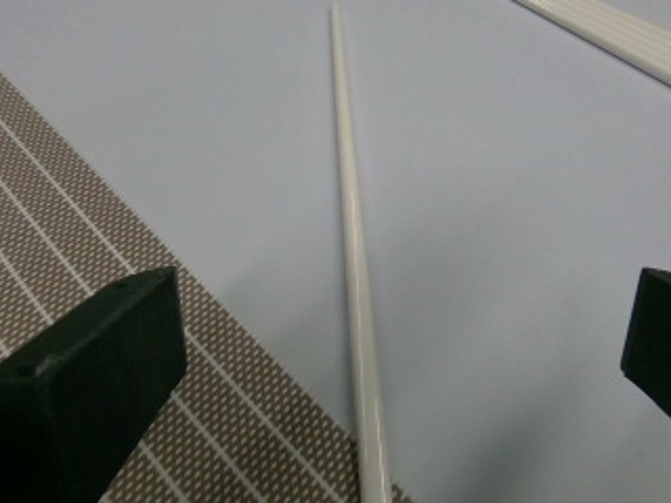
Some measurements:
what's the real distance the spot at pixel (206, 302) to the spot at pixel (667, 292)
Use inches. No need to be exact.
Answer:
Around 5 inches, point to point.
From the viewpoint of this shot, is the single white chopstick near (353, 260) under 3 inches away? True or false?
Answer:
false
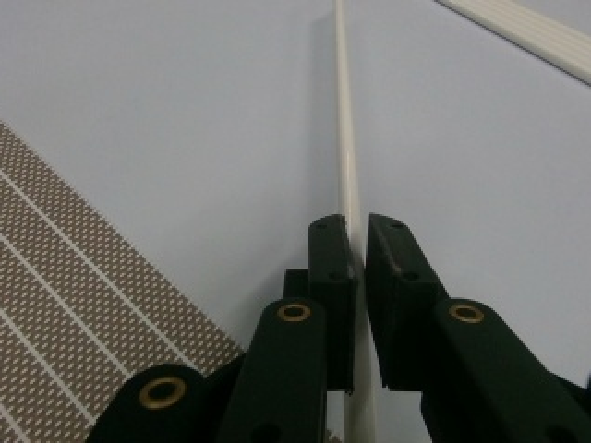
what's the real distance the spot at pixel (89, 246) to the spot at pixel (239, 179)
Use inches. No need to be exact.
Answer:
Around 2 inches, point to point.
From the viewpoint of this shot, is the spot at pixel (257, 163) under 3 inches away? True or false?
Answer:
false
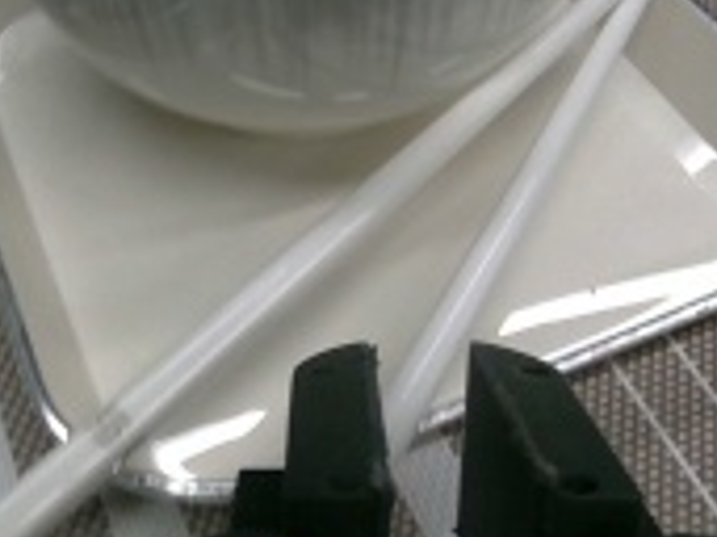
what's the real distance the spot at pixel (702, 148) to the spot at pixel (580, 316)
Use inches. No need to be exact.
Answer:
Around 2 inches, point to point.
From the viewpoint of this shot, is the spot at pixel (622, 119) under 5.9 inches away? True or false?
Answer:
false
